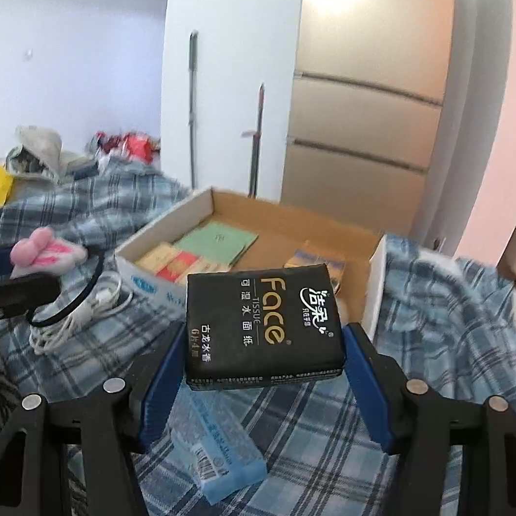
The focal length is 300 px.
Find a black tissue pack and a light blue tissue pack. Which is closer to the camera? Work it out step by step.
Black tissue pack: pixel (263, 323), depth ≈ 11.4 cm
Light blue tissue pack: pixel (214, 445), depth ≈ 14.2 cm
Comparison: 11.4 < 14.2
Closer to the camera: black tissue pack
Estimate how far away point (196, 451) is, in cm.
13.8
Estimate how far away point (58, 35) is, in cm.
166.0
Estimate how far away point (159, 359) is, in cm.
8.8
